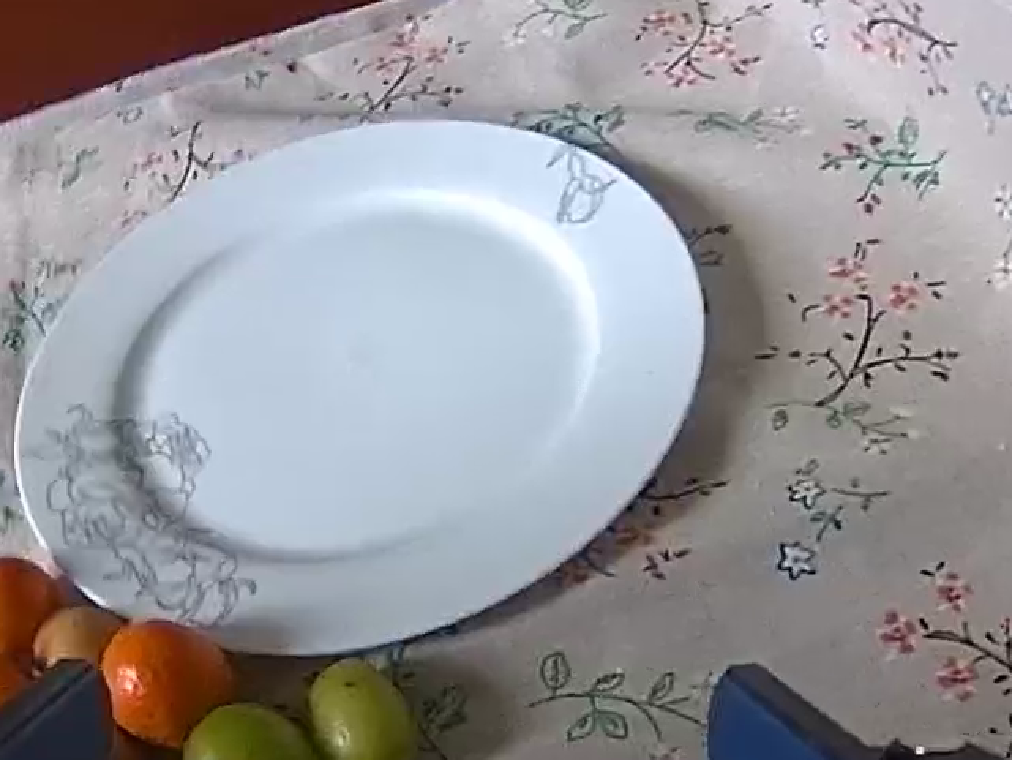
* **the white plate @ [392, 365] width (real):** 20.4 cm
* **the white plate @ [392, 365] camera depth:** 34.6 cm
